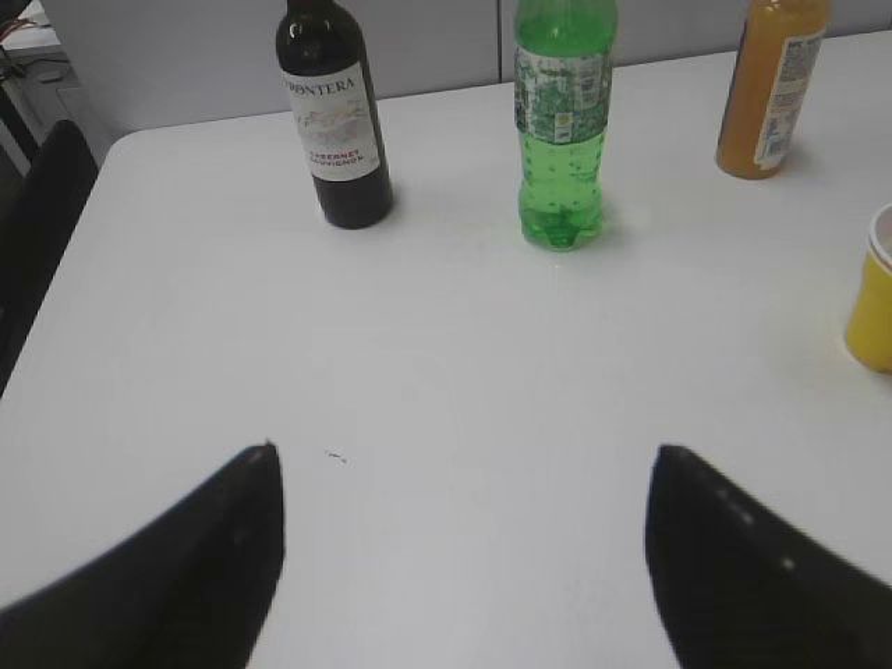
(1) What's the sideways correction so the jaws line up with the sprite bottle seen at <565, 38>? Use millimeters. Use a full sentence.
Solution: Seen from the wrist camera, the sprite bottle seen at <565, 38> is offset from the fingertips by 63 mm to the right.
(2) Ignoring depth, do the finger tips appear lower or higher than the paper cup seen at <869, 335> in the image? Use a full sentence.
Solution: The finger tips are lower in the image.
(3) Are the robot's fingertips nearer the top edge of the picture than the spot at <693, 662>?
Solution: Yes.
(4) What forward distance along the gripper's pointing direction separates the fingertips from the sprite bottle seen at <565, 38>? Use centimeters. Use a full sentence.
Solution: The along-axis distance from the fingertips to the sprite bottle seen at <565, 38> works out to 33.7 cm.
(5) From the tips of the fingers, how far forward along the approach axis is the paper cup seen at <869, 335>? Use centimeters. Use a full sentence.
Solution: The approach depth from the fingertips to the paper cup seen at <869, 335> is about 28.6 cm.
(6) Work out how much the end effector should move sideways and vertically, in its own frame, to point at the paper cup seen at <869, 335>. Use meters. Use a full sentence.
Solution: It's 0.248 m to the right and 0.084 m down in the gripper's frame.
